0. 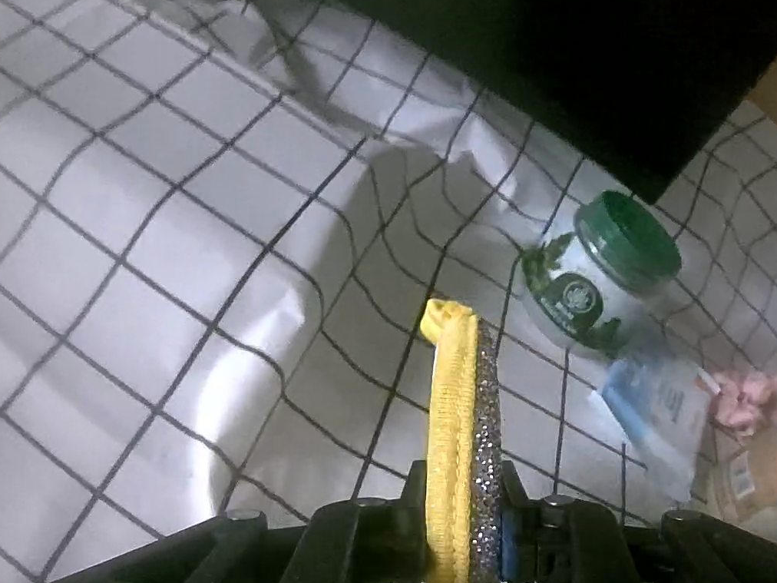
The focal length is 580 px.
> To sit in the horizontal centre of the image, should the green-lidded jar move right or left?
left
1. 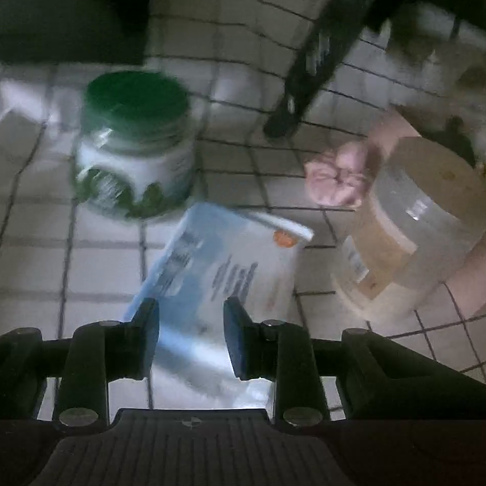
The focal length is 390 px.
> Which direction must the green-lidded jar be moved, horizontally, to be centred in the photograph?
right
